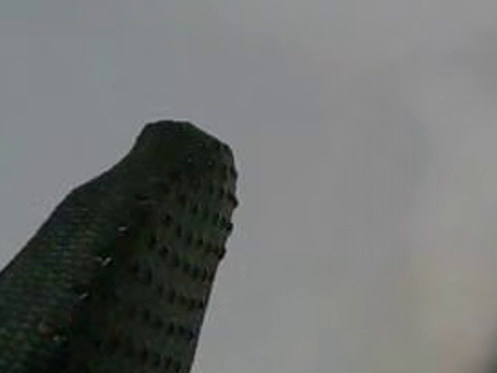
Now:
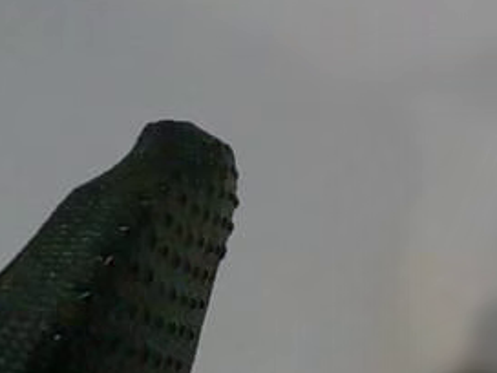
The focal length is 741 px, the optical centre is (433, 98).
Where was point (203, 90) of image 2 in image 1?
[77, 91]
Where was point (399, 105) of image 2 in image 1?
[261, 89]
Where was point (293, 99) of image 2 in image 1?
[161, 93]
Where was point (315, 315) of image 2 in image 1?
hidden
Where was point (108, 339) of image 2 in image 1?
on the gripper
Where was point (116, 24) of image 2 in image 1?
out of view
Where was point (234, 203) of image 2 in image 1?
on the gripper
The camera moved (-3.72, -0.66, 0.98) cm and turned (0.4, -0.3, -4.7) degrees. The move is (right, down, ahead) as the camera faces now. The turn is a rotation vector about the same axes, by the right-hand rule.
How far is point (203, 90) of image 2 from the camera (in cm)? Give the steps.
In image 1: (77, 91)
Lens distortion: small
Without the rotation = (77, 91) rotated by (-0.4, 0.3, 4.7) degrees = (83, 67)
Parallax in x = 83 − 203 = -120 px
Pixels from centre = 83 − 433 = -350 px
Depth = (focal length × move right − pixels from centre × move ahead) ÷ parallax = (741 × (-3.72) − (-350) × 0.98) ÷ (-120) = (-2756.52 − (-343)) ÷ (-120) = -2413.52 ÷ (-120) = 20.1 cm
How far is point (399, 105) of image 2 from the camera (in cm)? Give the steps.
In image 1: (261, 89)
Lens distortion: small
Without the rotation = (261, 89) rotated by (-0.4, 0.3, 4.7) degrees = (266, 80)
Parallax in x = 266 − 399 = -133 px
Pixels from centre = 266 − 433 = -167 px
Depth = (focal length × move right − pixels from centre × move ahead) ÷ parallax = (741 × (-3.72) − (-167) × 0.98) ÷ (-133) = (-2756.52 − (-163.66)) ÷ (-133) = -2592.86 ÷ (-133) = 19.5 cm
